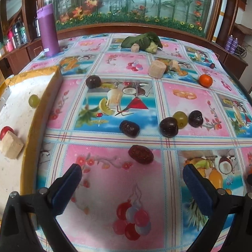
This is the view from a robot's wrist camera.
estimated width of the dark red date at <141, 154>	20 millimeters
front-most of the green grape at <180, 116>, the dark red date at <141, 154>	the dark red date
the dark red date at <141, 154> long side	31 millimeters
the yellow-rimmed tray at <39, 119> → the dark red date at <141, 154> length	143 millimeters
